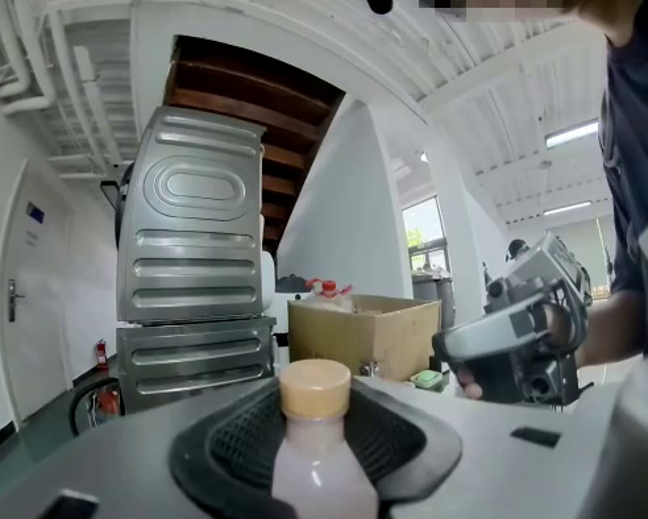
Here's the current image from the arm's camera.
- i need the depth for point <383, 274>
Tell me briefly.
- From the viewpoint of this photo, point <383, 274> is 4.1 feet away.
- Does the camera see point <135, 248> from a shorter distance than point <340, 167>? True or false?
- true
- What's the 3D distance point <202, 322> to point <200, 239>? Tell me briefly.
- As the crow flies, point <202, 322> to point <200, 239> is 0.9 feet.
